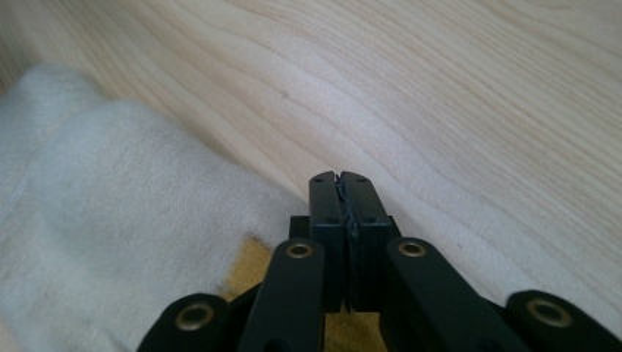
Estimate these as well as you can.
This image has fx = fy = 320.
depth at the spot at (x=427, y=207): 116 mm
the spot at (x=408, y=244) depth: 73 mm
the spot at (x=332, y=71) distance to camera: 140 mm
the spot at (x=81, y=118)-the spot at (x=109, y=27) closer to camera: the spot at (x=81, y=118)
